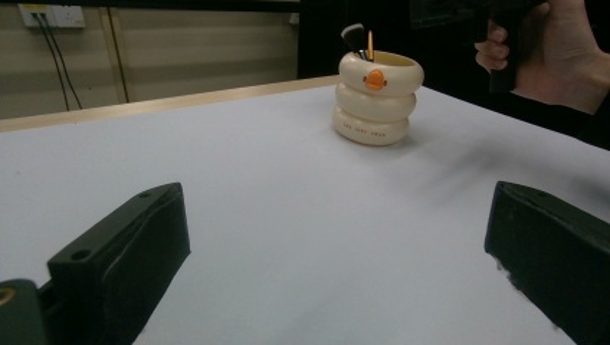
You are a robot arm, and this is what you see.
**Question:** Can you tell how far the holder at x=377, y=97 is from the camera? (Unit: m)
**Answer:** 0.355

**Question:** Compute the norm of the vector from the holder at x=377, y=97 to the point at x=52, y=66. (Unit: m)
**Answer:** 1.334

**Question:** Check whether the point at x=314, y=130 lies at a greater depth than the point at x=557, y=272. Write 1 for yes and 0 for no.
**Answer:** 1

